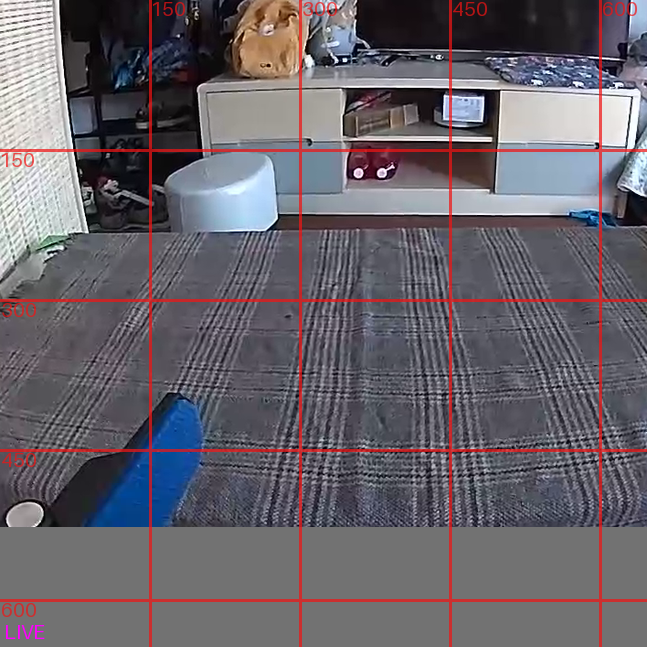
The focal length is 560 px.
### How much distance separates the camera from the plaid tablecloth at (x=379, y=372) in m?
0.55

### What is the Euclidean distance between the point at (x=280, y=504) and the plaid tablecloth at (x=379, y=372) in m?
0.18

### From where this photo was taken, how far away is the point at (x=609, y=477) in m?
0.39

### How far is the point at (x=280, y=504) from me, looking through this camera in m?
0.41

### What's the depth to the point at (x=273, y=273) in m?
0.74

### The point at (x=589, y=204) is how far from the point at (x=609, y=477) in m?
1.57

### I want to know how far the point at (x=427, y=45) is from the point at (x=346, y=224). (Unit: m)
0.76

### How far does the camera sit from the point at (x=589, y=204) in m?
1.76

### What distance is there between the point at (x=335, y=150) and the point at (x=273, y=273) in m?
1.15

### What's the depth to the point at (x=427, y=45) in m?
1.98

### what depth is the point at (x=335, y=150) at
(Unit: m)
1.82

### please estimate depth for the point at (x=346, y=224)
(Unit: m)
1.85

